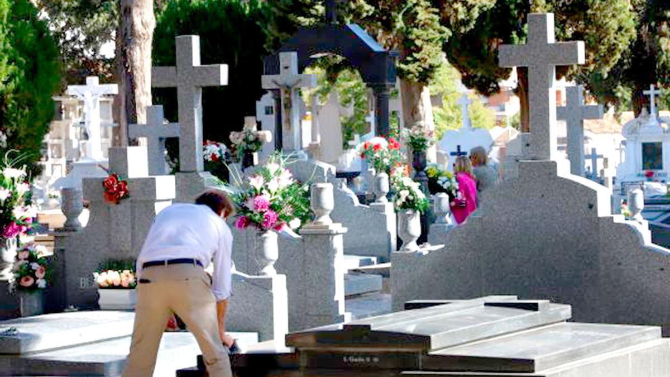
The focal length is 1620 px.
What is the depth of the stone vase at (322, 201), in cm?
1453.1
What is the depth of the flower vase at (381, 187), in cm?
2048.4
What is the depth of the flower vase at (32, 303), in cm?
1535.9
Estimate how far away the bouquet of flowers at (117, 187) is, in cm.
1533.6
